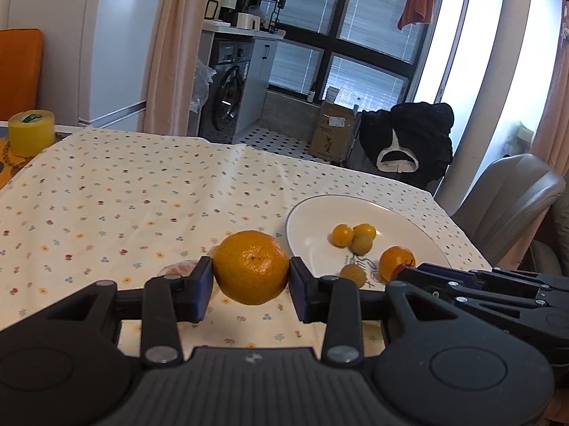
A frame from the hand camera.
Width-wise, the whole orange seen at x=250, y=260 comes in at 35 mm.
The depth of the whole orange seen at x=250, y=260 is 138 mm.
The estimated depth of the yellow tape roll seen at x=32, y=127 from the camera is 364 mm.
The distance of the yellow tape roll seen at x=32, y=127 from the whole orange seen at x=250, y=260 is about 412 mm.
